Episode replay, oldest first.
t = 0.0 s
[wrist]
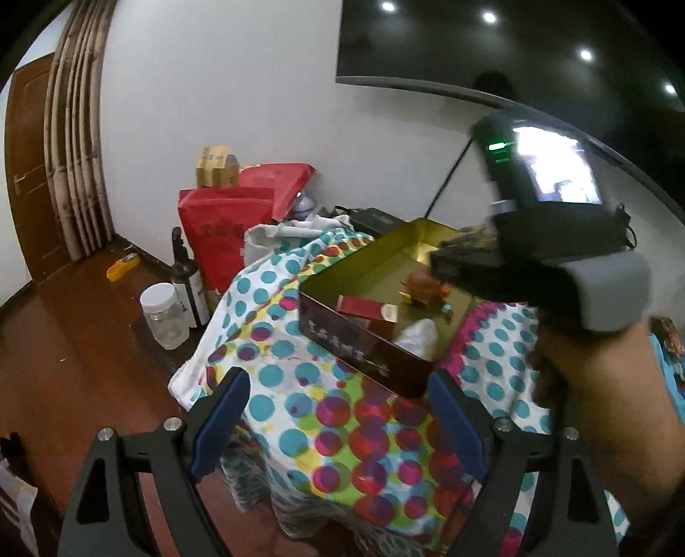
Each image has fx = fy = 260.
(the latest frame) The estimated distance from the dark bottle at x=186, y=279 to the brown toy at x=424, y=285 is 38 cm.
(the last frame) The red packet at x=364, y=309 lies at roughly 27 cm from the camera.
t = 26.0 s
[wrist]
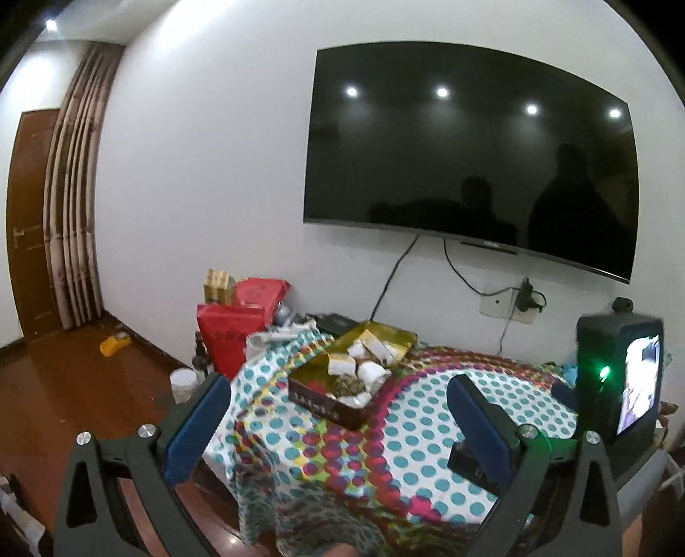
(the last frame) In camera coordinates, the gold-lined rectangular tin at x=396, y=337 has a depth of 68 cm.
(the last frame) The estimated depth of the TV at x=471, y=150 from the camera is 47 cm.
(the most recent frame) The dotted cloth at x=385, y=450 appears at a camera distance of 36 cm.
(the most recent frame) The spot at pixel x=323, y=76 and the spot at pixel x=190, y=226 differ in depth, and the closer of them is the spot at pixel x=323, y=76.
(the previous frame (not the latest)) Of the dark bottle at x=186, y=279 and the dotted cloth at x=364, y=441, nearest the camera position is the dotted cloth.
